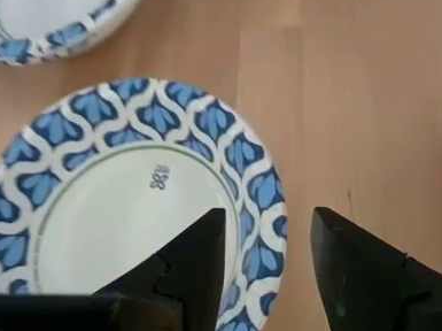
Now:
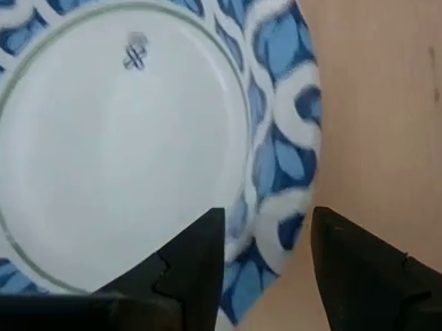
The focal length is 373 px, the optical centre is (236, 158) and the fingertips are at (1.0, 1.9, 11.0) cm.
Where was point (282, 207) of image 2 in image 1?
[263, 288]
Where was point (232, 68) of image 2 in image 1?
[228, 194]
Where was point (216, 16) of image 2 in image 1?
[222, 165]
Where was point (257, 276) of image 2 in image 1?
out of view
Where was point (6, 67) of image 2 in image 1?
[62, 179]
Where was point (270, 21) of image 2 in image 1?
[259, 176]
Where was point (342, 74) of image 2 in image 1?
[298, 208]
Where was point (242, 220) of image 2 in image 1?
[236, 297]
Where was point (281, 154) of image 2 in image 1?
[264, 255]
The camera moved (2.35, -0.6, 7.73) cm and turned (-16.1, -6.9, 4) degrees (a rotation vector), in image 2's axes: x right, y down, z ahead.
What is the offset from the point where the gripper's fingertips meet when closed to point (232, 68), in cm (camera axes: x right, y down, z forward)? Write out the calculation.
Same point in image 1: (228, 194)
Lens distortion: small
Corrected for the turn = (228, 194) rotated by (16.1, 6.9, -4) degrees = (272, 87)
Shift in x = 272 - 232 = 40 px
Pixels from centre = 272 - 236 = 36 px
Depth = (focal length * move right - pixels from centre * move ahead) / shift = (373 * 2.35 - 36 * 7.73) / 40 = (876.55 - 278.28) / 40 = 598.27 / 40 = 15.0 cm
Right of the camera = (x - centre x) * depth / focal length = (232 - 236) * 15.0 / 373 = -0.2 cm
Down from the camera = (y - centre y) * depth / focal length = (68 - 158) * 15.0 / 373 = -3.6 cm
Offset = (right, down, depth) - fingertips = (-0.2, -3.6, 15.0) - (1.0, 1.9, 11.0) = (-1.2, -5.5, 4.0) cm
Would closing now pinch that exact spot? no
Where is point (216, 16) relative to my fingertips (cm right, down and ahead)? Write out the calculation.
Same point in image 1: (222, 165)
Lens distortion: small
Corrected for the turn = (222, 165) rotated by (16.1, 6.9, -4) degrees = (264, 57)
Shift in x = 264 - 216 = 48 px
Pixels from centre = 264 - 236 = 28 px
Depth = (focal length * move right - pixels from centre * move ahead) / shift = (373 * 2.35 - 28 * 7.73) / 48 = (876.55 - 216.44) / 48 = 660.11 / 48 = 13.8 cm
Right of the camera = (x - centre x) * depth / focal length = (216 - 236) * 13.8 / 373 = -0.7 cm
Down from the camera = (y - centre y) * depth / focal length = (16 - 158) * 13.8 / 373 = -5.3 cm
Offset = (right, down, depth) - fingertips = (-0.7, -5.3, 13.8) - (1.0, 1.9, 11.0) = (-1.7, -7.2, 2.8) cm
Would closing now pinch that exact spot? no
